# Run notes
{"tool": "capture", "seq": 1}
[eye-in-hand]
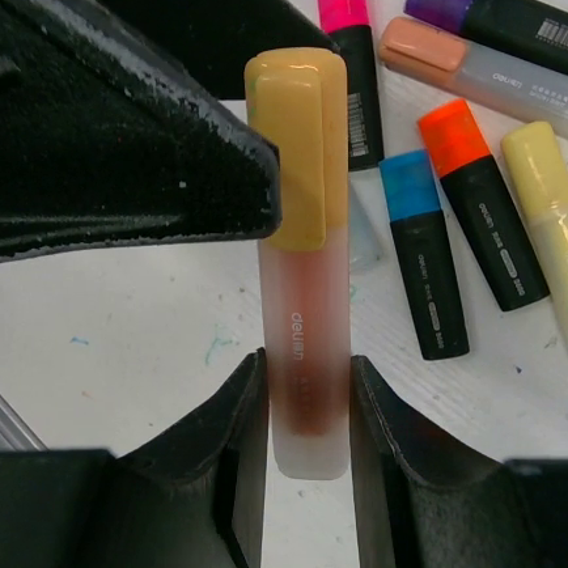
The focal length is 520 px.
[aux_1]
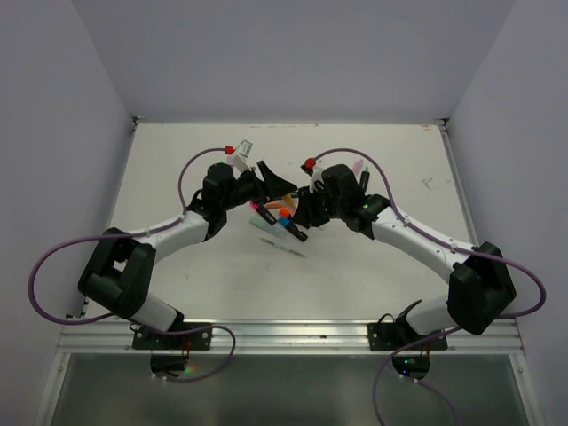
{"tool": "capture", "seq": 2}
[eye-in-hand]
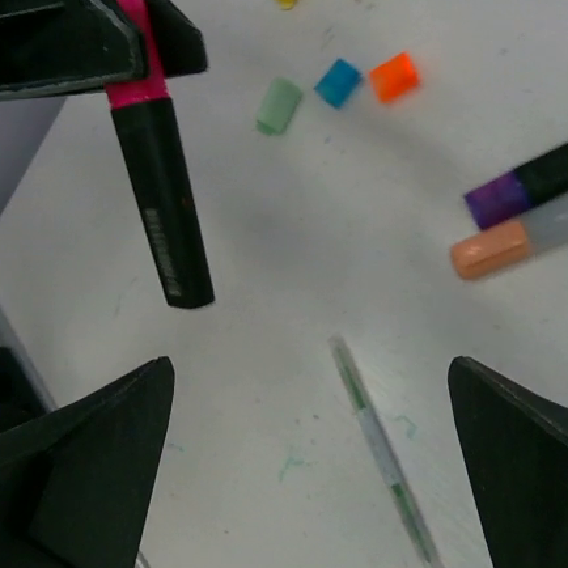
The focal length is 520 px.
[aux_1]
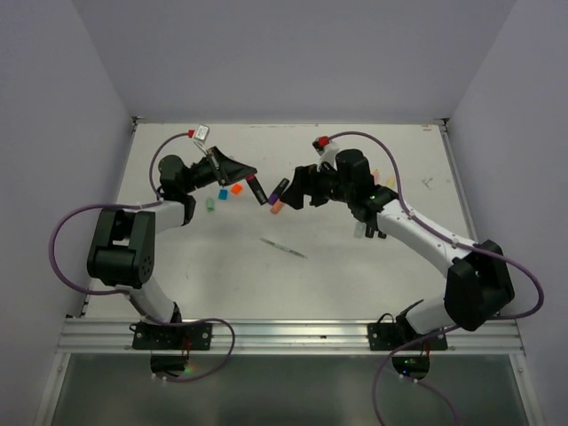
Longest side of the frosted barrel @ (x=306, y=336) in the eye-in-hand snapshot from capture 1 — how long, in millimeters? 115 mm.
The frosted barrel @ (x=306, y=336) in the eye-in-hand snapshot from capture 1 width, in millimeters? 22 mm.
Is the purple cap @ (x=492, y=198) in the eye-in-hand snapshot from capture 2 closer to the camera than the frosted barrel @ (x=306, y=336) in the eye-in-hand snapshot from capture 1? No.
